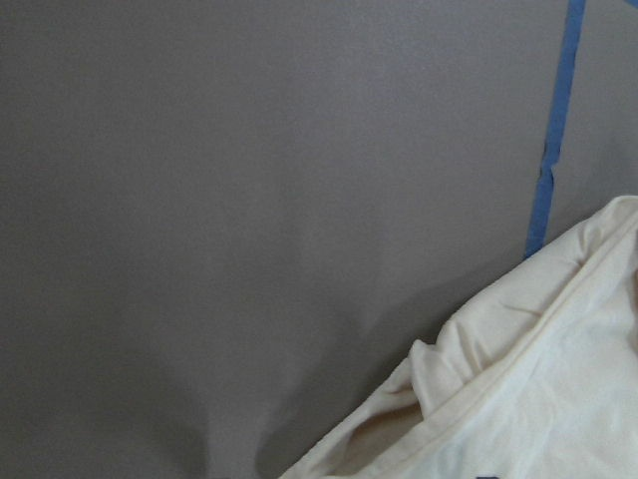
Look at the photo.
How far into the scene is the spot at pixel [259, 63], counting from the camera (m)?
About 0.166 m.
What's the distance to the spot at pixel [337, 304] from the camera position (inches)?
Depth: 6.8 in.
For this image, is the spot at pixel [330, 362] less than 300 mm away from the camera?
yep
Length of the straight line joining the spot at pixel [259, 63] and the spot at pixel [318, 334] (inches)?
Approximately 3.9 in.
